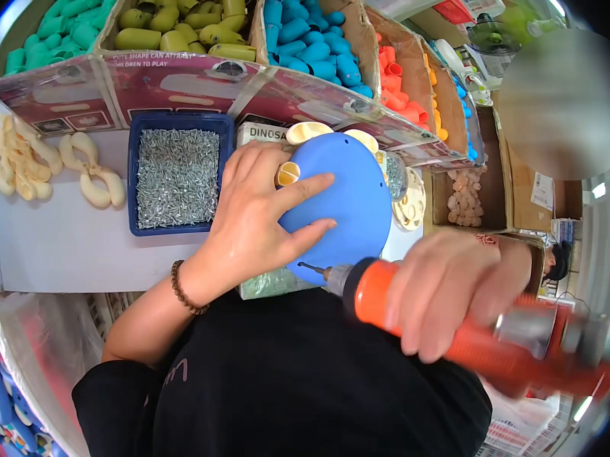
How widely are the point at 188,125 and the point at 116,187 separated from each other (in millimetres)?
108

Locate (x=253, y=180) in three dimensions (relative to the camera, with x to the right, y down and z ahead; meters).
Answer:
(-0.040, -0.038, 0.177)

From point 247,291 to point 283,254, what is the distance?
73mm

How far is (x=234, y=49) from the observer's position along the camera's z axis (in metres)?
0.132

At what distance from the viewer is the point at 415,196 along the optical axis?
470 mm

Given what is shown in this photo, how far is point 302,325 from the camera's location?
7.87 inches

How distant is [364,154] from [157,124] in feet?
0.728

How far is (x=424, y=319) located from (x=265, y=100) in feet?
0.710

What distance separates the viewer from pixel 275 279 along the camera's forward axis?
0.247 m

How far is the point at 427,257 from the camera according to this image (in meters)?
0.098

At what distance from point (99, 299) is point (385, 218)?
651mm

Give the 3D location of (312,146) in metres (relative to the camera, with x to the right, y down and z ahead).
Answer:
(0.008, -0.079, 0.216)

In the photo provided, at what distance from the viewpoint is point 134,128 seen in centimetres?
16.7

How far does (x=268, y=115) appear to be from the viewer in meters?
0.229

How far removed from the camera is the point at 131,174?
0.178 meters

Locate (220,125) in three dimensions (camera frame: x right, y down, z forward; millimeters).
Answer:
(-90, -114, 225)

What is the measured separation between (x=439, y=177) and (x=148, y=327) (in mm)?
684

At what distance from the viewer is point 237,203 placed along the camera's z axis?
0.178 m

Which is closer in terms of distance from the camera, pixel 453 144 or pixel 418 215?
pixel 453 144
